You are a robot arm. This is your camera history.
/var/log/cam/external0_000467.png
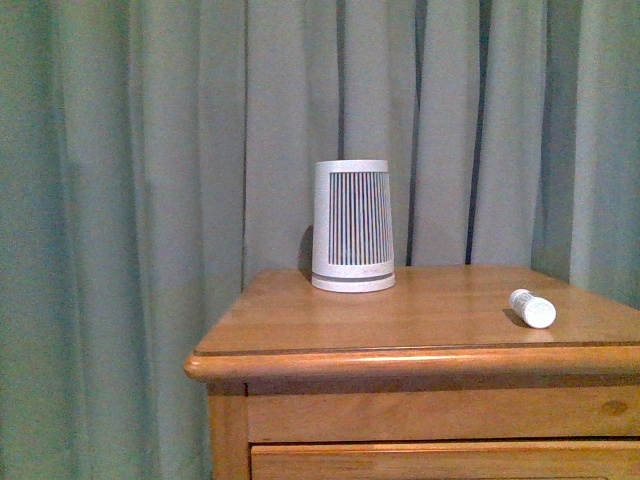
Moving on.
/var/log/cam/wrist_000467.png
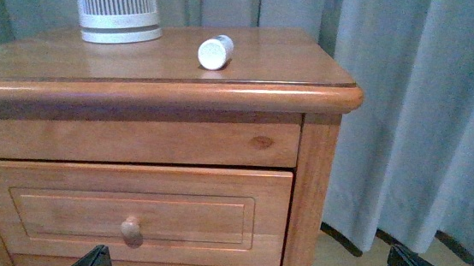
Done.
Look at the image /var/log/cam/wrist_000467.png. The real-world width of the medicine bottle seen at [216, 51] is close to 30 millimeters.
